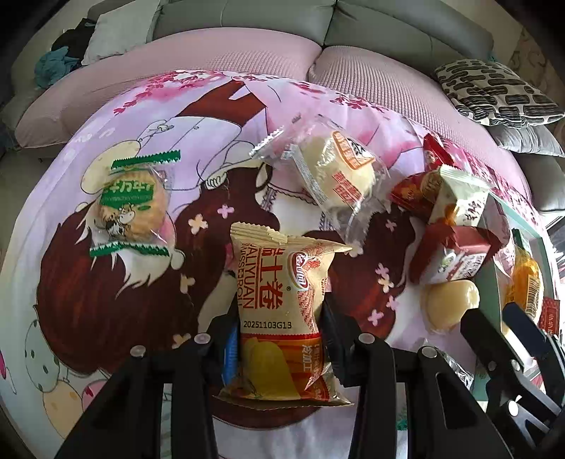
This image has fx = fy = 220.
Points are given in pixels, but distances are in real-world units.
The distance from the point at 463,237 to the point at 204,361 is 169 millimeters.
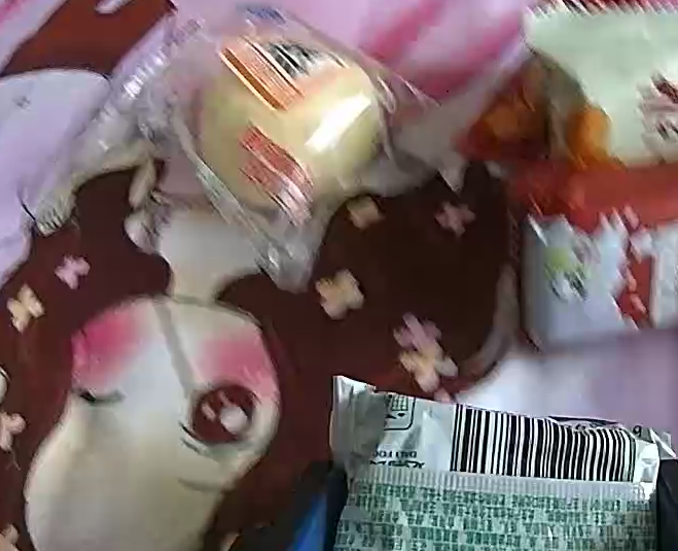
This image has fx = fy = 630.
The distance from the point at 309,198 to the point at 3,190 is 132 millimeters.
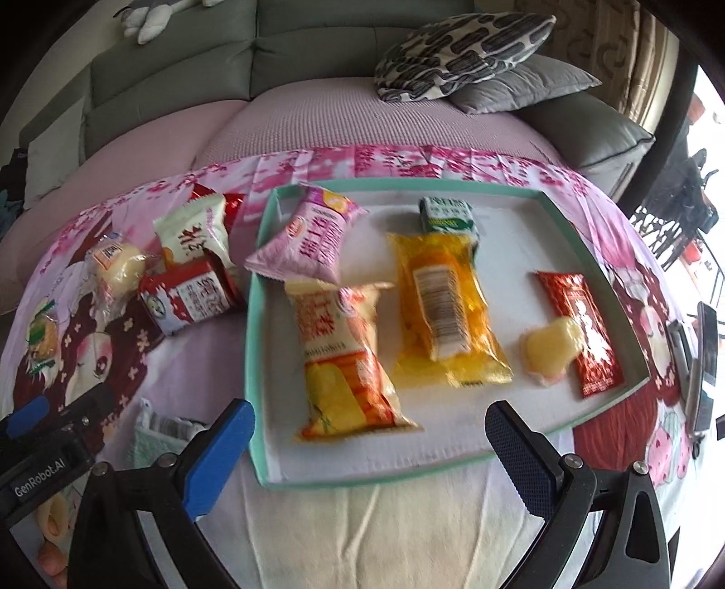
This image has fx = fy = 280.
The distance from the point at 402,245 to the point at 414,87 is 453 millimeters.
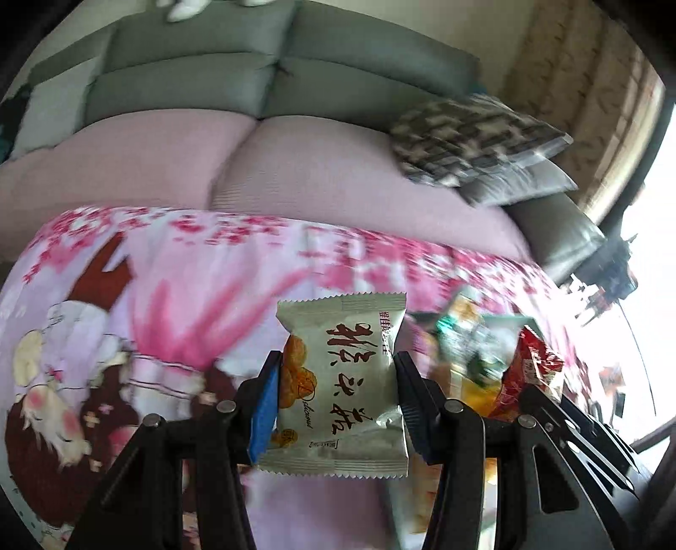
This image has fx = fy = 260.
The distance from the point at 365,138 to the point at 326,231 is 417 millimeters.
